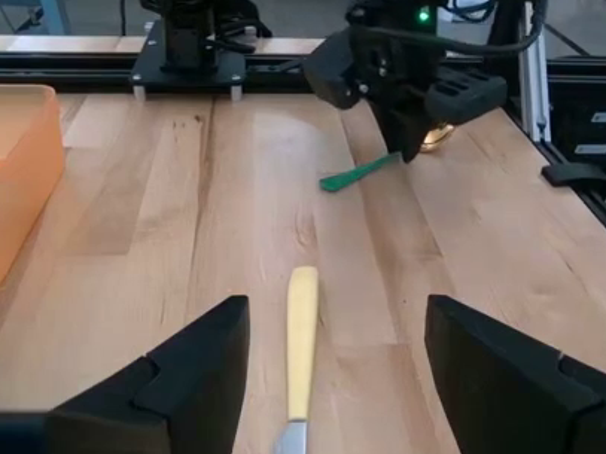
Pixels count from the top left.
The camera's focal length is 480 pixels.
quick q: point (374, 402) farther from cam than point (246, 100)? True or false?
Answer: False.
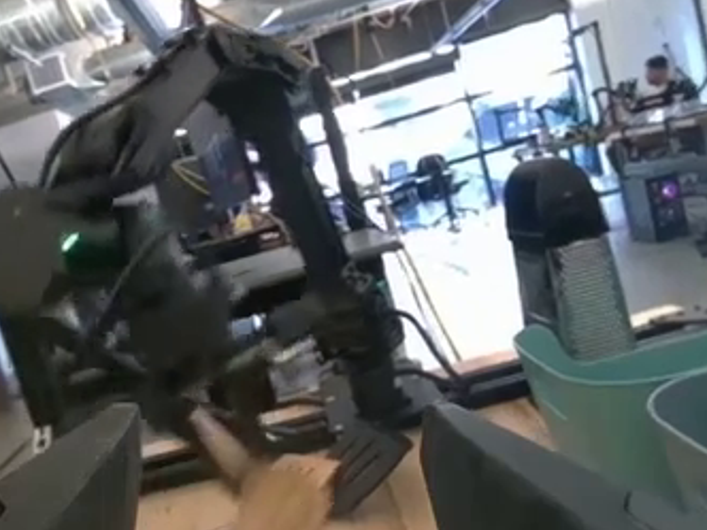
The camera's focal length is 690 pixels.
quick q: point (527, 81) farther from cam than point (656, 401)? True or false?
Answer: True.
